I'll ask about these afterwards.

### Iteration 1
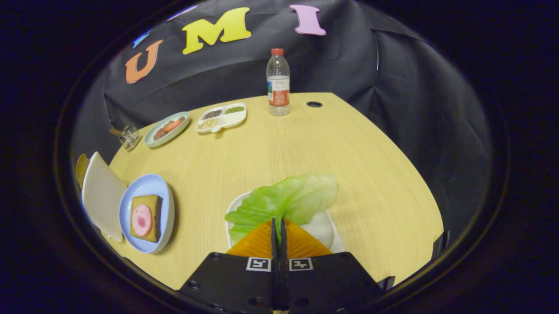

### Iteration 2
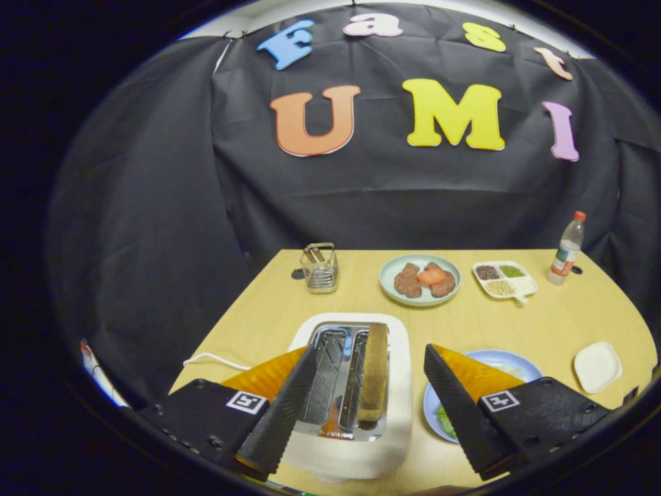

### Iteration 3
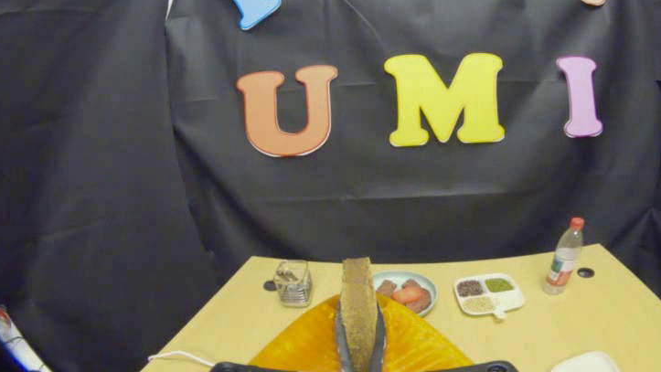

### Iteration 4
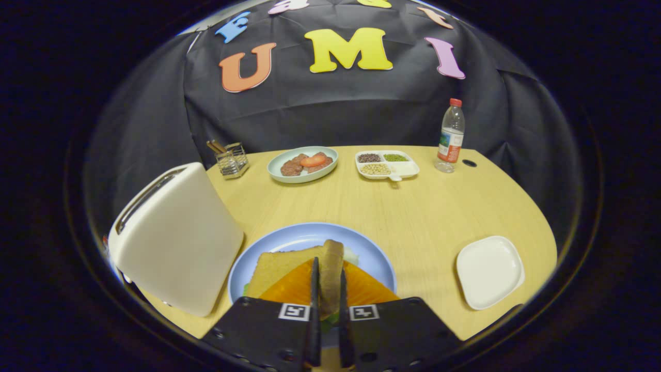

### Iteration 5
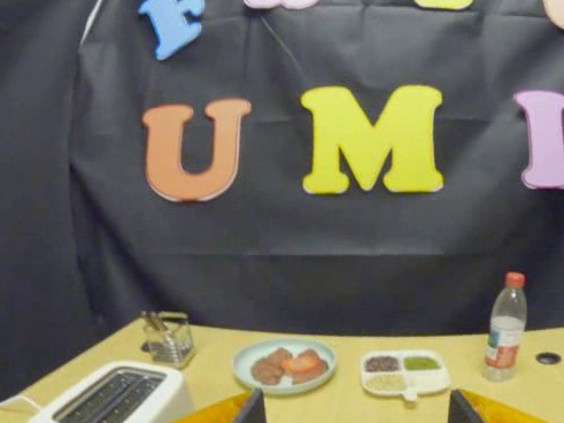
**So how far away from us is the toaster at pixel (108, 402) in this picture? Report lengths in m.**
0.326 m

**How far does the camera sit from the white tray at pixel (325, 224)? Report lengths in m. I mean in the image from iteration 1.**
0.169 m

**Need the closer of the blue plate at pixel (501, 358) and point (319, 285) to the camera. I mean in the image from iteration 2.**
the blue plate at pixel (501, 358)

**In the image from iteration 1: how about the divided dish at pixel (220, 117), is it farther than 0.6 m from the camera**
no

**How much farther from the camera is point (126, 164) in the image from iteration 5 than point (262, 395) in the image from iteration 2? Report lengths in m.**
0.934 m

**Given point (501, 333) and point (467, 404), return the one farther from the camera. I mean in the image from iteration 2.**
point (501, 333)

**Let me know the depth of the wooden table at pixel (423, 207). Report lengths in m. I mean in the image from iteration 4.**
0.288 m

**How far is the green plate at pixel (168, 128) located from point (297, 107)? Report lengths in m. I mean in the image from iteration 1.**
0.477 m

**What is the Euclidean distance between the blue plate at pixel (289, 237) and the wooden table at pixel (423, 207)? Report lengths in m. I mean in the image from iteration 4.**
0.250 m

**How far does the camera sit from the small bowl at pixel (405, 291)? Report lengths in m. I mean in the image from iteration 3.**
0.646 m

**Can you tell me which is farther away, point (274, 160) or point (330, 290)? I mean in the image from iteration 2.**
point (274, 160)

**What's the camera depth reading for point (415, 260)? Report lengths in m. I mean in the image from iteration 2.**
0.580 m

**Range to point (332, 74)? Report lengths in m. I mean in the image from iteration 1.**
0.598 m

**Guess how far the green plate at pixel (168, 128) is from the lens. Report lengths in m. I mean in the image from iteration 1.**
0.362 m

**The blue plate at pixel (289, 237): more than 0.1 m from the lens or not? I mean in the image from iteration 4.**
yes

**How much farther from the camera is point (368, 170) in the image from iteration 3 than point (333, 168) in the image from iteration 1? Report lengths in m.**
0.637 m

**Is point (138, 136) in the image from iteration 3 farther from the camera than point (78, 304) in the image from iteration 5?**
no

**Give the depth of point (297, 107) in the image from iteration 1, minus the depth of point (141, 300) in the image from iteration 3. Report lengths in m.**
-0.271 m

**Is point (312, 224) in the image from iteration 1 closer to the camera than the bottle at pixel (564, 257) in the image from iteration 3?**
yes

